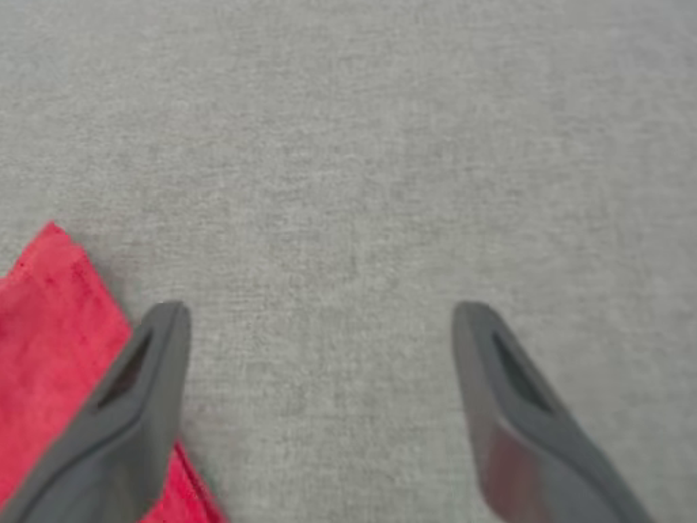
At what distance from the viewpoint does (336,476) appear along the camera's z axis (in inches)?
6.44

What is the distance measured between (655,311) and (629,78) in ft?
0.301

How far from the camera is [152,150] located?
0.802ft

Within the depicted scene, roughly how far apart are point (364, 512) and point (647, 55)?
0.181 m

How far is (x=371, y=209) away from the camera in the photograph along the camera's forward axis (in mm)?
210

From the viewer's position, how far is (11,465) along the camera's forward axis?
175 millimetres

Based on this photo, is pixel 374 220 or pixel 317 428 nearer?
pixel 317 428

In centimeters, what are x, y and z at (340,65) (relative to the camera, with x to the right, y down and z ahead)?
(-0.3, -7.5, 25.7)

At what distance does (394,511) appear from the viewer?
0.157 m

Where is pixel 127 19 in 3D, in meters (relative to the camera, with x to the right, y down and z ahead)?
(-0.104, -0.114, 0.311)

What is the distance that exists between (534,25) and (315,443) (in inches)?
6.99

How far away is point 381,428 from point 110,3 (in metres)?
0.265

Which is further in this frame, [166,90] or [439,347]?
[166,90]

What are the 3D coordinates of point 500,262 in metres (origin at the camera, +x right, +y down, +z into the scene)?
(0.043, 0.000, 0.192)

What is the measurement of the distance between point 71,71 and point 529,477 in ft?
0.906

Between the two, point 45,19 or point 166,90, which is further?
point 45,19

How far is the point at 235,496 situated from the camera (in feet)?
0.538

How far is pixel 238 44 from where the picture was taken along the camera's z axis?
11.00 inches

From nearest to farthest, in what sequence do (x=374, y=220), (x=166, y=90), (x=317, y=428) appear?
(x=317, y=428) → (x=374, y=220) → (x=166, y=90)

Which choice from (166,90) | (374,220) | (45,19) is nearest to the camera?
(374,220)

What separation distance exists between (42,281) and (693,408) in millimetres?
186

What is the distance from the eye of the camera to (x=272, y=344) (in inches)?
7.36

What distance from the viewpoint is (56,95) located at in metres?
0.279
